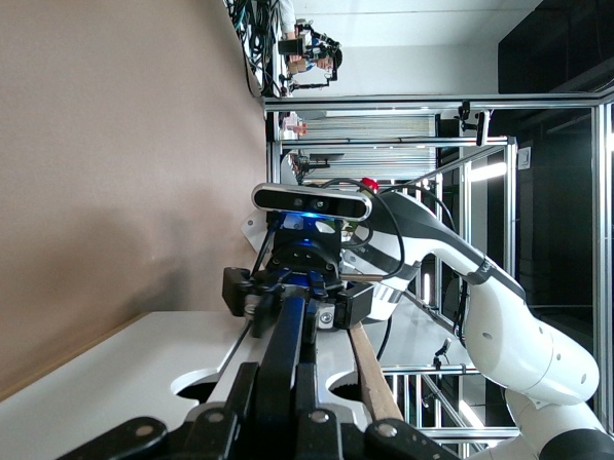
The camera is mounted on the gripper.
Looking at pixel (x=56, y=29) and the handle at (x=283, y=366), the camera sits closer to the handle at (x=283, y=366).
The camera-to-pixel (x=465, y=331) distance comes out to 601mm.
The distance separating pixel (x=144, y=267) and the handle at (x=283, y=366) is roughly 305mm.
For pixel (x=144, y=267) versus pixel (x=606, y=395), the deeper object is pixel (x=606, y=395).
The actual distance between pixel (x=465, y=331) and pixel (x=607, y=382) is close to 1292mm.
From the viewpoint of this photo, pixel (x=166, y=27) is 479mm away.
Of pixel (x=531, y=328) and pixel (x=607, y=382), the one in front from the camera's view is pixel (x=531, y=328).
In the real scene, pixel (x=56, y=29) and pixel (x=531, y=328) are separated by 616mm, point to point.
